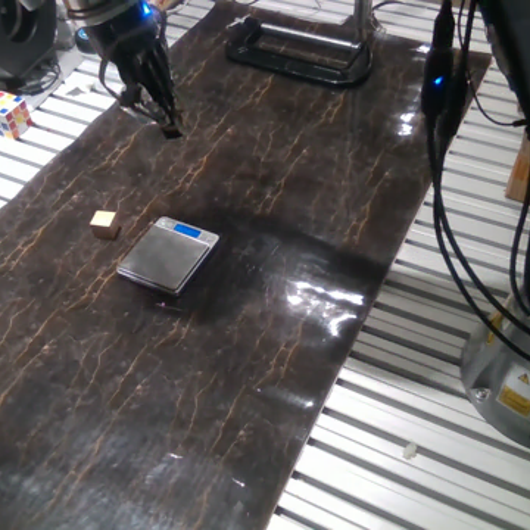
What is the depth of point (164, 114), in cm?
81.5
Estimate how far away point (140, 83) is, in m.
0.762
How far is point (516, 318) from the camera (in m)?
0.709
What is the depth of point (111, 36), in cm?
71.9
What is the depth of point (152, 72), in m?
0.770
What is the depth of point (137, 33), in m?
0.726
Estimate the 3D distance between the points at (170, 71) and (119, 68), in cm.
9.6
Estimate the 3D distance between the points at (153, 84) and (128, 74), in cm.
3.6
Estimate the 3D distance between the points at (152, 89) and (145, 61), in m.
0.033
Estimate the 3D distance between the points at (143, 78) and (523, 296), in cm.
47.6
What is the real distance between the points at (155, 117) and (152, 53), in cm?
7.2
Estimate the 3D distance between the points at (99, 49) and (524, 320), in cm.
53.6
